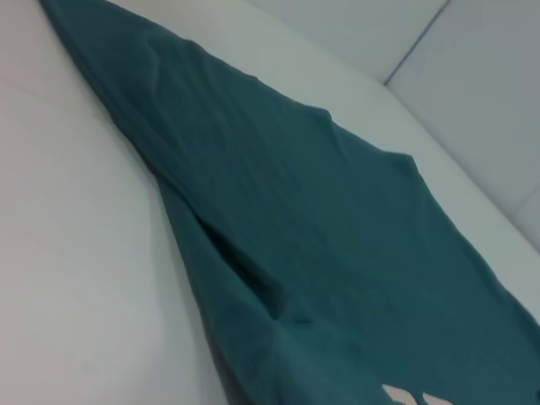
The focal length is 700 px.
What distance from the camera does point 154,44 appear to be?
2.152ft

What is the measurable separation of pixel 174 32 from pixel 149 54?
10.4cm

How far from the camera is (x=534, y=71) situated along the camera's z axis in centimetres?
113.4

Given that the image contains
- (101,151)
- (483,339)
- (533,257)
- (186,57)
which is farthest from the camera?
(533,257)

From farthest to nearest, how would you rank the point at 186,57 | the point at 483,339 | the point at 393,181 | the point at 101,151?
the point at 393,181
the point at 186,57
the point at 483,339
the point at 101,151

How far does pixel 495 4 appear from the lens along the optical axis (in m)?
1.220

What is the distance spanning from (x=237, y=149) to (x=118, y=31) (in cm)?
15.4

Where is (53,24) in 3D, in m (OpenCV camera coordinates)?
(-0.165, -0.135, 0.553)

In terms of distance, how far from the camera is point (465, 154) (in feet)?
3.902

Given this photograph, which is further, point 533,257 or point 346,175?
point 533,257

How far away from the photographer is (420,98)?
1291mm

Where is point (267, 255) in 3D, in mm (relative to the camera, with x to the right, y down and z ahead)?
(-2, 35, 466)

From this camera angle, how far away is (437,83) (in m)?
1.270

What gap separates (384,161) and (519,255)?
0.256 m

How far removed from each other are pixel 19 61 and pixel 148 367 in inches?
10.05

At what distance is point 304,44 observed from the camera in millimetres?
1167

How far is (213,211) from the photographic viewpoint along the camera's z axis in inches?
18.33

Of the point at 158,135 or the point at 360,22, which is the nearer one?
the point at 158,135

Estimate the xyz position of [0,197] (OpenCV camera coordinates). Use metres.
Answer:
(-0.131, -0.002, 0.350)

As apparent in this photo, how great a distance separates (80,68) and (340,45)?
808 millimetres

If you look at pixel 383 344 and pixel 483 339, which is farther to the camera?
pixel 483 339

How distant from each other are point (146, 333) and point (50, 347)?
54 millimetres

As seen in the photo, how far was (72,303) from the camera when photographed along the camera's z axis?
32.1cm
